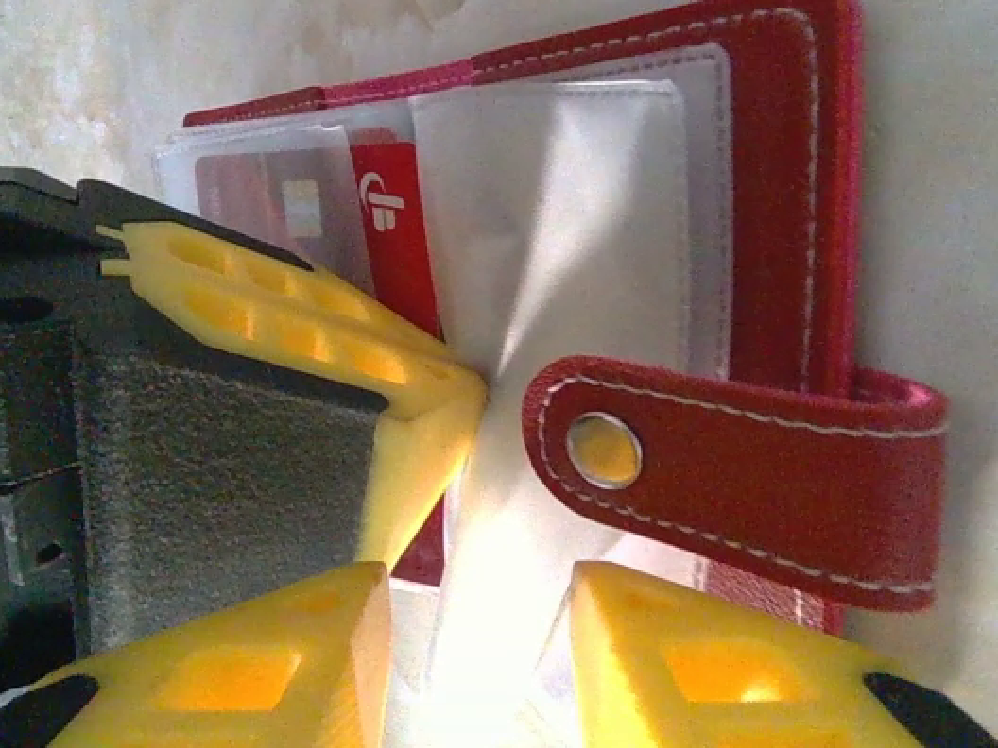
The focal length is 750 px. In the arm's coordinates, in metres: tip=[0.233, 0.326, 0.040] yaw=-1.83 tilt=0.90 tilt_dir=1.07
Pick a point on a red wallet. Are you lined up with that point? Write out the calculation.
Red wallet: at (798, 478)
Going straight down, the gripper lands at: (616, 528)
Offset right in the image ≈ 0.029 m
Offset up in the image ≈ 0.022 m
Image right, in the arm's axes = (cos(yaw), sin(yaw)) = (cos(-1.83), sin(-1.83)) = (-0.256, -0.967)
Image up, in the arm's axes = (-sin(yaw), cos(yaw)) = (0.967, -0.256)
Move = offset right · image right + offset up · image up = 0.029 · (-0.256, -0.967) + 0.022 · (0.967, -0.256) = (0.014, -0.034) m
New position = tip + move = (0.233, 0.326) + (0.014, -0.034) = (0.247, 0.292) m
Distance to move = √(0.014² + (-0.034)²) = 0.037 m
Lined up (within 0.02 m)? 0.037 ≥ 0.02, so no
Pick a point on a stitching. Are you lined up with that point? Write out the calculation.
Stitching: at (571, 380)
Going straight down, the gripper lands at: (616, 528)
Offset right in the image ≈ 0.003 m
Offset up in the image ≈ 0.027 m
Image right, in the arm's axes = (cos(yaw), sin(yaw)) = (cos(-1.83), sin(-1.83)) = (-0.256, -0.967)
Image up, in the arm's axes = (-sin(yaw), cos(yaw)) = (0.967, -0.256)
Move = offset right · image right + offset up · image up = 0.003 · (-0.256, -0.967) + 0.027 · (0.967, -0.256) = (0.025, -0.010) m
New position = tip + move = (0.233, 0.326) + (0.025, -0.010) = (0.258, 0.316) m
Distance to move = √(0.025² + (-0.010)²) = 0.027 m
Lined up (within 0.02 m)? 0.027 ≥ 0.02, so no
